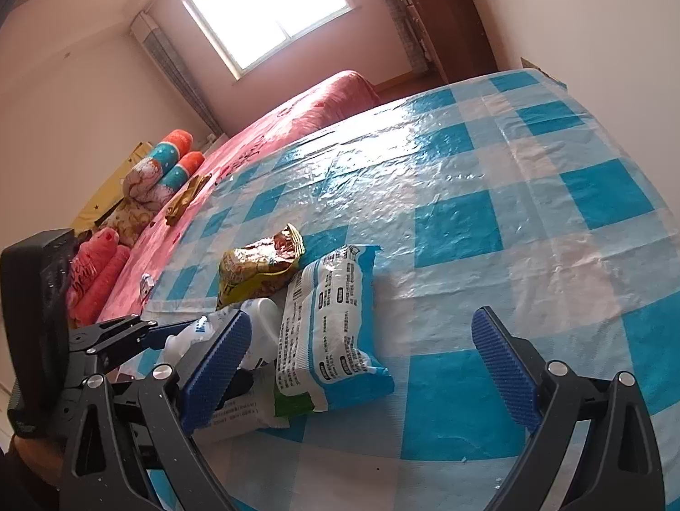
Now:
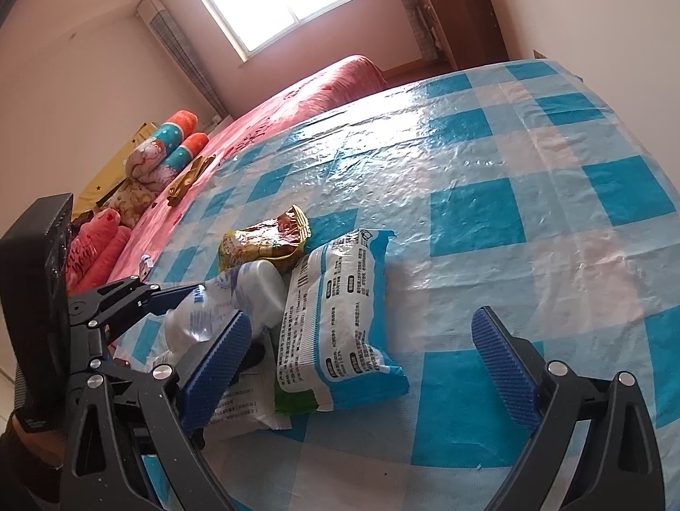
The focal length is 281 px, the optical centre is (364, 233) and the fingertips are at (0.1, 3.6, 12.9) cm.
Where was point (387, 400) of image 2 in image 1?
[376, 399]
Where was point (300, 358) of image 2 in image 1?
[296, 363]
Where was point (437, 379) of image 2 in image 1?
[422, 379]
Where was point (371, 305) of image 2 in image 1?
[359, 313]
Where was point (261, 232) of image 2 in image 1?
[258, 250]
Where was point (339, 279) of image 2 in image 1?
[329, 291]
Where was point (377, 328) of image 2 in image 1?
[365, 334]
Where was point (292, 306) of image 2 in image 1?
[288, 317]
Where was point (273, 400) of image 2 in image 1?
[273, 404]
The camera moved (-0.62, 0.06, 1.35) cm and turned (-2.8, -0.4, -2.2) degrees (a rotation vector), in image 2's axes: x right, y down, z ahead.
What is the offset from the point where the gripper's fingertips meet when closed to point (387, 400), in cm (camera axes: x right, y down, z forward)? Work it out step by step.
In image 1: (376, 399)
Lens distortion: too large to triangulate
Estimated depth ≈ 11.4 cm
Right of the camera ≈ 1.1 cm
Down from the camera ≈ 7.7 cm
From the fingertips = (right, down, depth) − fingertips = (1.1, 7.7, 11.4) − (0.1, 3.6, 12.9) = (1.0, 4.1, -1.5) cm
Between the fingers? no
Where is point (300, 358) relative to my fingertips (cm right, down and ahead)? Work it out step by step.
In image 1: (296, 363)
Lens distortion: too large to triangulate
Estimated depth ≈ 11.6 cm
Right of the camera ≈ -2.9 cm
Down from the camera ≈ 5.6 cm
From the fingertips = (right, down, depth) − fingertips = (-2.9, 5.6, 11.6) − (0.1, 3.6, 12.9) = (-3.0, 2.0, -1.3) cm
Between the fingers? maybe
